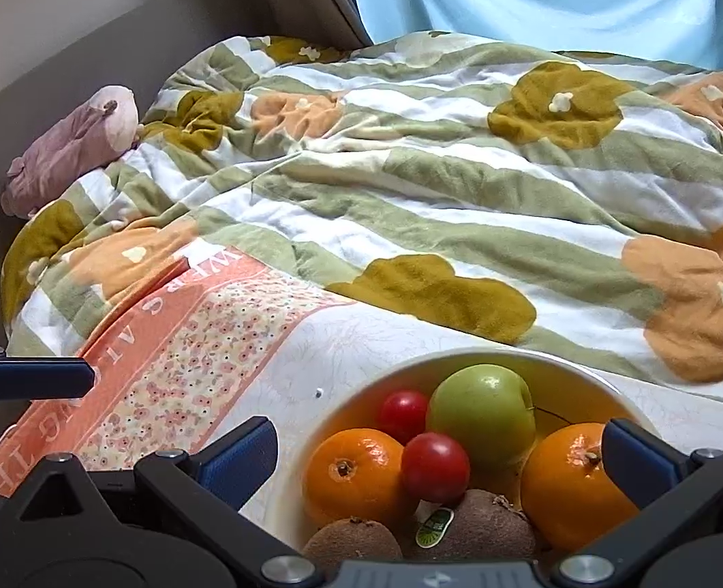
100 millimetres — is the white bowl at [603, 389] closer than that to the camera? no
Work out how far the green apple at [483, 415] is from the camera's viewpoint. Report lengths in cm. Maybe 22.9 centimetres.
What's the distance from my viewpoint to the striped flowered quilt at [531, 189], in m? Around 0.705 metres.
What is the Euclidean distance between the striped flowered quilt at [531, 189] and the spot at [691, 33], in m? I'd say 0.842 metres.
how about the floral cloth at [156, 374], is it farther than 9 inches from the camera yes
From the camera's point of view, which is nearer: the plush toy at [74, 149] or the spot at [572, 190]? It looks like the spot at [572, 190] is nearer.
